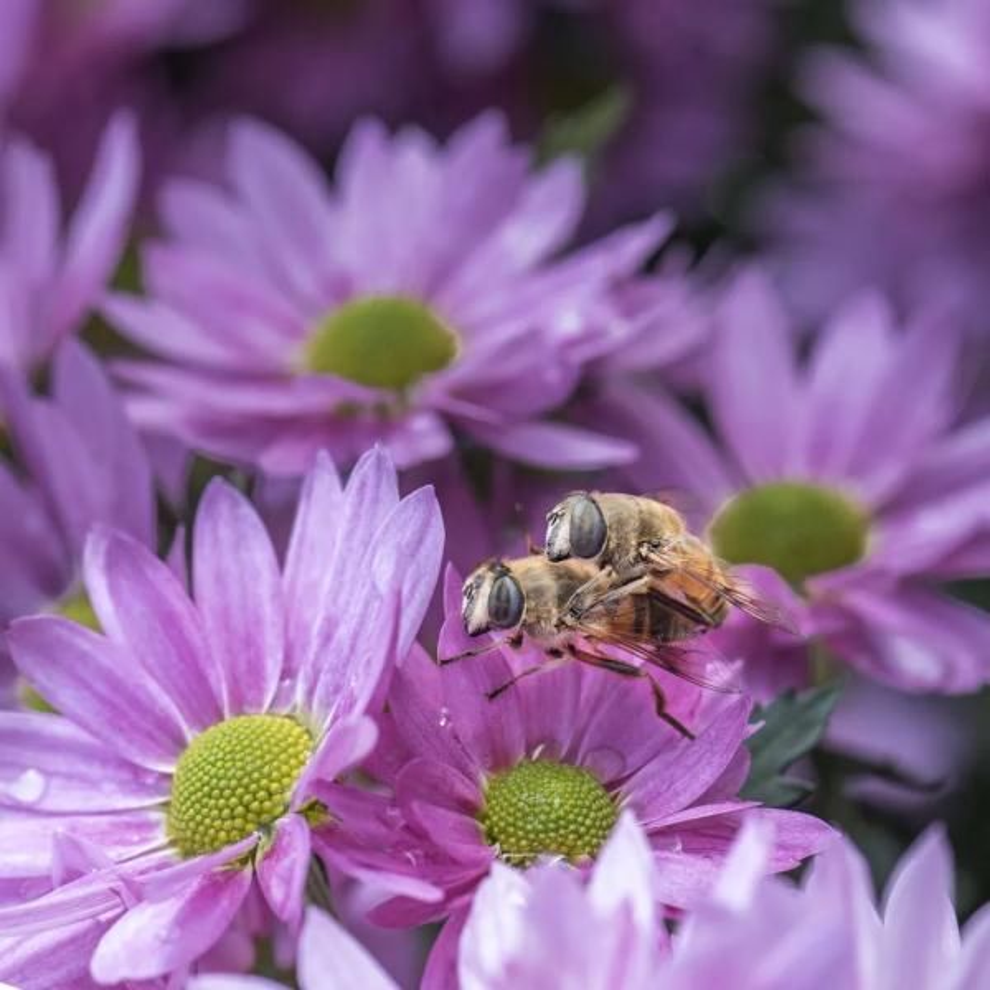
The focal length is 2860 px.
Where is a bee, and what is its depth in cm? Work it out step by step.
Location: (570, 634)
Opposite edges: (464, 584), (725, 680)
Size in pixels = √((725 - 464)² + (680 - 584)²) = 278 px
Physical size ≈ 1.4 cm
Depth = focal length × physical size / size in pixels = 2860 × 1.4 / 278 = 14.4 cm
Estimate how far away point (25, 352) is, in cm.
18.7
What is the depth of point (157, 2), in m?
0.254
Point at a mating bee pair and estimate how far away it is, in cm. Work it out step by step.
Location: (609, 591)
Opposite edges: (464, 588), (777, 614)
Size in pixels = √((777 - 464)² + (614 - 588)²) = 314 px
Physical size ≈ 1.6 cm
Depth = focal length × physical size / size in pixels = 2860 × 1.6 / 314 = 14.6 cm
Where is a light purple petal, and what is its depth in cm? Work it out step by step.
Location: (240, 598)
Opposite edges: (220, 480), (256, 710)
Size in pixels = √((256 - 220)² + (710 - 480)²) = 233 px
Physical size ≈ 1.2 cm
Depth = focal length × physical size / size in pixels = 2860 × 1.2 / 233 = 14.7 cm
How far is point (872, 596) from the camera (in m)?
0.170
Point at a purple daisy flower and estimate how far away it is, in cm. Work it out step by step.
Location: (375, 304)
Opposite edges: (113, 319), (632, 274)
Size in pixels = √((632 - 113)² + (319 - 274)²) = 521 px
Physical size ≈ 3.4 cm
Depth = focal length × physical size / size in pixels = 2860 × 3.4 / 521 = 18.7 cm
